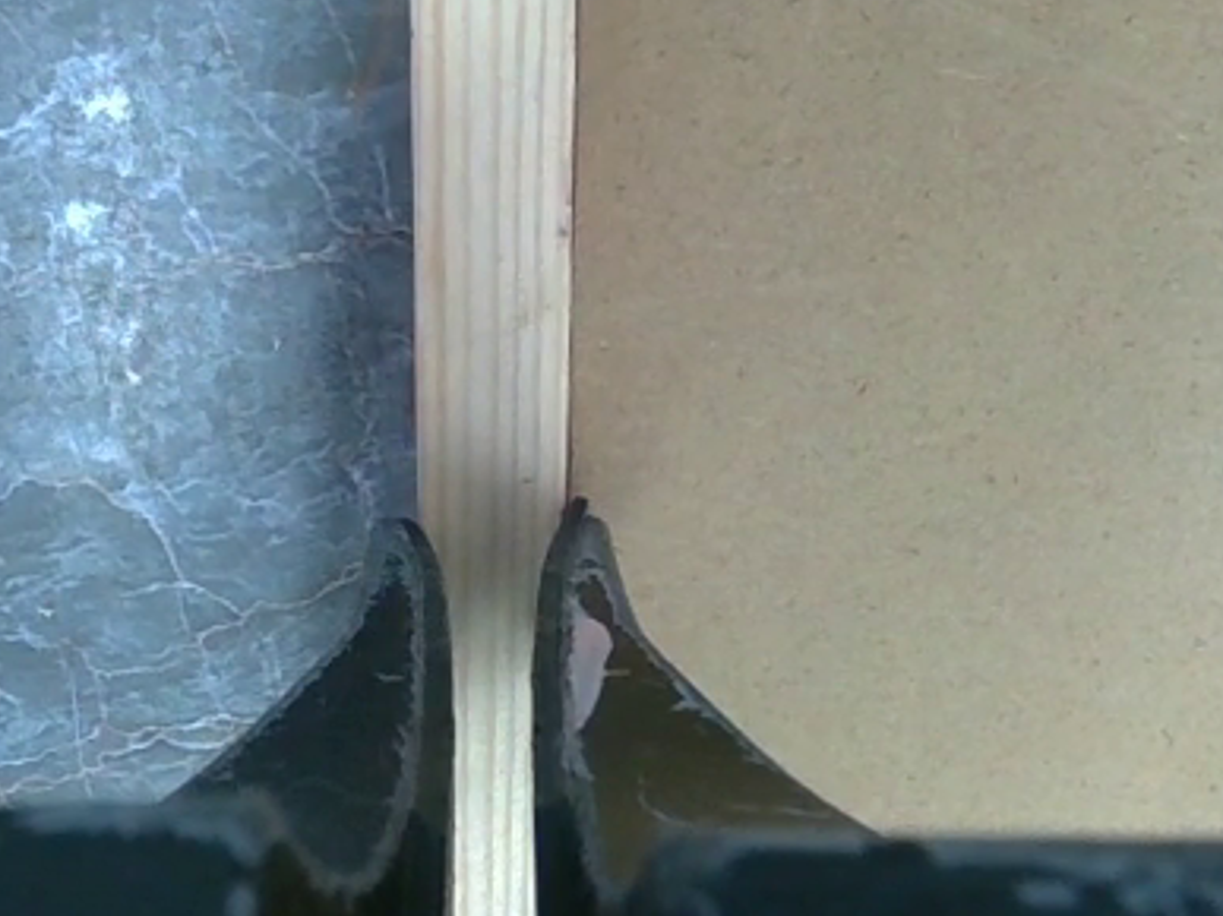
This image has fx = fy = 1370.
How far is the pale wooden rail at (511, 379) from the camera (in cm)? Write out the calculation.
Real span ≈ 1.5 cm
Edge pixels: (418, 379), (570, 379)
Apparent span = 570 − 418 = 152 px
Distance from the camera = focal length × real span / apparent span = 1370 × 1.5 / 152 = 13.5 cm
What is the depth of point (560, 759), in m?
0.08
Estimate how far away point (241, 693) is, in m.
0.17
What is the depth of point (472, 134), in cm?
12.7
